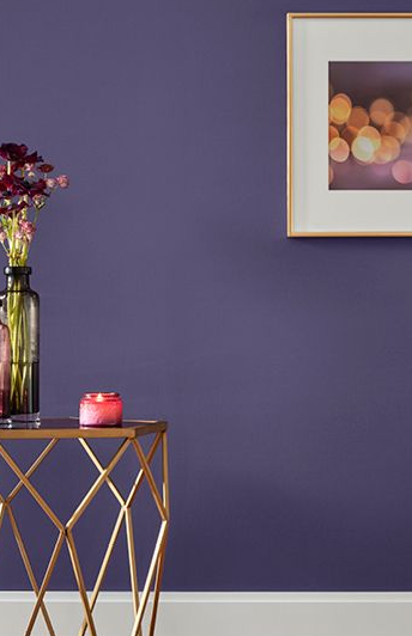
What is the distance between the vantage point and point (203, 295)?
270 centimetres

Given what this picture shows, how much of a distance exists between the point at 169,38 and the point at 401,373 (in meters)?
1.07

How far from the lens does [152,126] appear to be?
272cm

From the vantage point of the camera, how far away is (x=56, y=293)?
271 cm

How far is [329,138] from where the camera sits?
2681 mm

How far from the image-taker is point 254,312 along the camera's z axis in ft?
8.85

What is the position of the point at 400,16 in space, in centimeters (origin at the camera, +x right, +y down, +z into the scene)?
(50, -78, 268)

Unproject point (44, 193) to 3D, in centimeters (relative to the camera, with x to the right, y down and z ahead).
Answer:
(-40, -31, 256)

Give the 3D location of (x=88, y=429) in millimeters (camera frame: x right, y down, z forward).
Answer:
(-251, 238, 2196)

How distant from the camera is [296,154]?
2.69 metres

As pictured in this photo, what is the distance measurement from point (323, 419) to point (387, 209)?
0.57 m

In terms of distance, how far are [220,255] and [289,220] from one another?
0.20m

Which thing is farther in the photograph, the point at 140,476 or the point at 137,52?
the point at 137,52

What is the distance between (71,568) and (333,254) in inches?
42.0

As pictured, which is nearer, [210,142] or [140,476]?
[140,476]

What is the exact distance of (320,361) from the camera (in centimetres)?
269

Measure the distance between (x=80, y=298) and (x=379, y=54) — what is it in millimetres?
1004

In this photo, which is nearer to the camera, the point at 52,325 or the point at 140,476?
the point at 140,476

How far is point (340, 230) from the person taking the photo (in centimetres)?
268

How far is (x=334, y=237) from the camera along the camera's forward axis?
2689 millimetres

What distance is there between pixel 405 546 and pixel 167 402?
2.37ft
